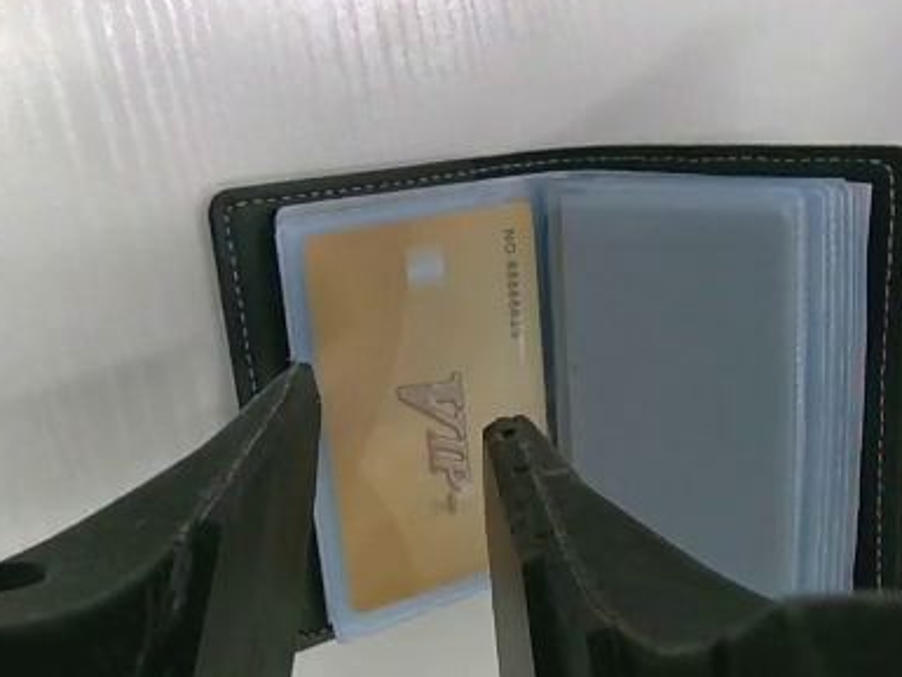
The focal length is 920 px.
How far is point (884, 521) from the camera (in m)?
0.17
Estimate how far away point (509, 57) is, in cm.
20.1
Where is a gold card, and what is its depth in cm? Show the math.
Position in the image: (422, 303)
Edges: (416, 220), (458, 579)
Apparent size = √((458 - 416)² + (579 - 220)²) = 361 px
True size ≈ 8.3 cm
Depth = focal length × true size / apparent size = 920 × 8.3 / 361 = 21.2 cm
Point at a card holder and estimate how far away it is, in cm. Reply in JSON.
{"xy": [891, 169], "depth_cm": 15.9}
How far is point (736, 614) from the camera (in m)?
0.07
